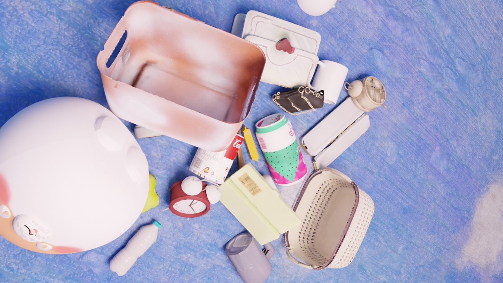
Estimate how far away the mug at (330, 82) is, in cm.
89.9
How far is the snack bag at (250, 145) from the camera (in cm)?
87.9
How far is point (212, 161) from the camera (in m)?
0.773
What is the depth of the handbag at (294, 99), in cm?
85.7
